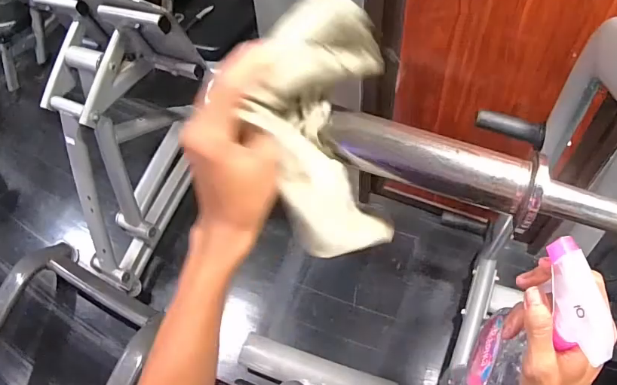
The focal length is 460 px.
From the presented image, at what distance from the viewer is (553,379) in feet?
0.858

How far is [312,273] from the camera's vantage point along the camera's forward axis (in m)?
1.616

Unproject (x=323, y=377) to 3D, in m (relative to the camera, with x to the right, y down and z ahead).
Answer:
(0.026, 0.561, 1.326)

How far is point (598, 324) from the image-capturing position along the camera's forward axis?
0.781 ft

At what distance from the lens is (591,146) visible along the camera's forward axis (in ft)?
3.420

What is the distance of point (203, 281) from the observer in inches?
13.61

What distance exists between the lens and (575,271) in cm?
25.4

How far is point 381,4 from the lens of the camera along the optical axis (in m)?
0.996

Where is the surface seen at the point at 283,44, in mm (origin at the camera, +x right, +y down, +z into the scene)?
(-19, -98, 300)

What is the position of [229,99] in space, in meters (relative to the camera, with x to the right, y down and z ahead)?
(-0.054, -0.060, 0.304)

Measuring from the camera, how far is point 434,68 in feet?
3.710

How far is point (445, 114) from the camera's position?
3.987ft
